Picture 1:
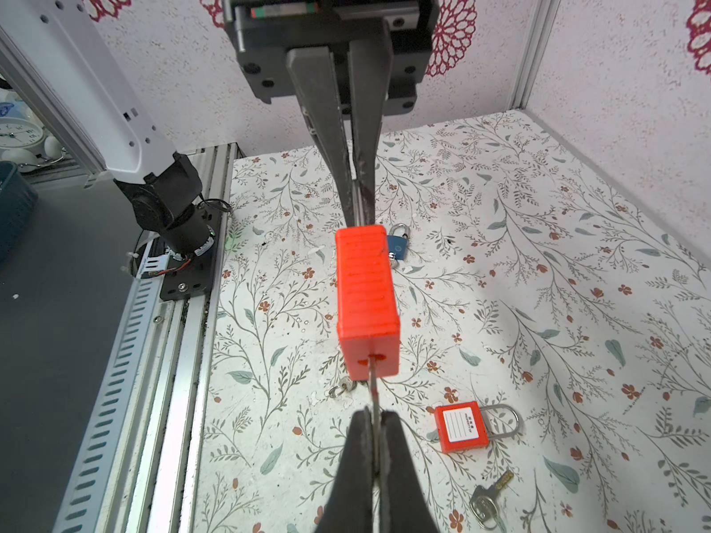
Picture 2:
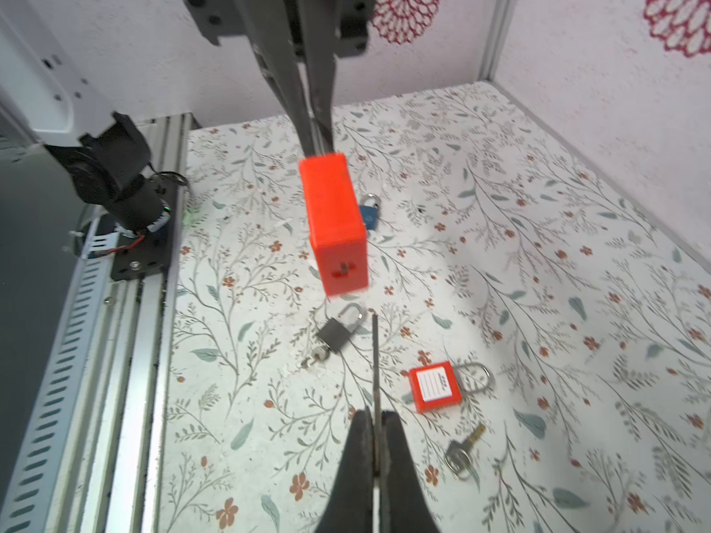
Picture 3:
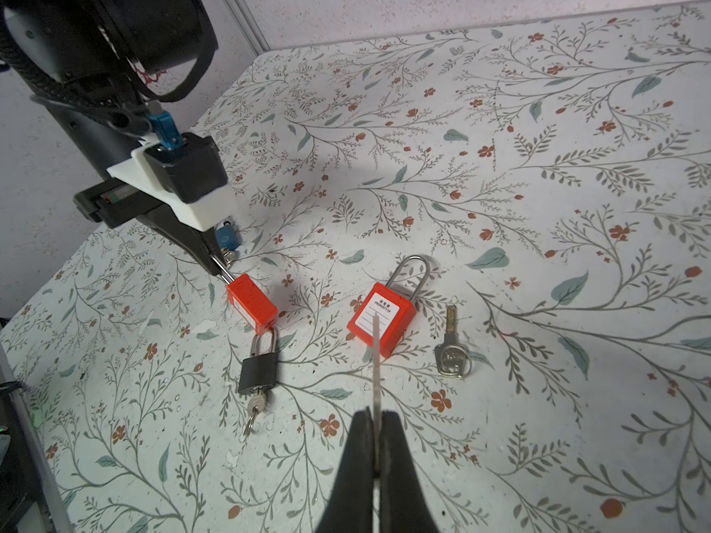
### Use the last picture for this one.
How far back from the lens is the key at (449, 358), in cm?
22.1

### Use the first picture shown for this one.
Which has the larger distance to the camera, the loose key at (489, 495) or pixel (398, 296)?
pixel (398, 296)

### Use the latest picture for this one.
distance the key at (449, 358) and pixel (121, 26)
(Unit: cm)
31.2

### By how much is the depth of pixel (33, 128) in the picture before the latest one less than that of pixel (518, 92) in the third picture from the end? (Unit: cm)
40.5

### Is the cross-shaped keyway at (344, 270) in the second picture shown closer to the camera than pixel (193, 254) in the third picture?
yes

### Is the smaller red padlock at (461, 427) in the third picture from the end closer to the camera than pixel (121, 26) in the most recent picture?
no

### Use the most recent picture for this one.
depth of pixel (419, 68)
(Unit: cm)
42.6

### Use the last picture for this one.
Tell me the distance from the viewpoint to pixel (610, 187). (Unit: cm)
23.3

